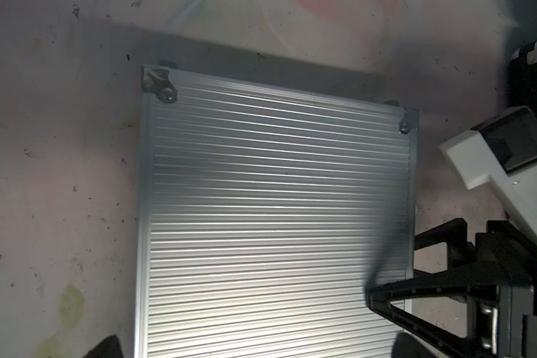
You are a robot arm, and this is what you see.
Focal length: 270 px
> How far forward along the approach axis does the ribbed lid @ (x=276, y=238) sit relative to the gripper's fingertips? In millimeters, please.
86 mm
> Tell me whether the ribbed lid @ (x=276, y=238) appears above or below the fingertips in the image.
above
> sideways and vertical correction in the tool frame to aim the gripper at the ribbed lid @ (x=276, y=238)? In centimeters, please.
1.1 cm right, then 3.4 cm down
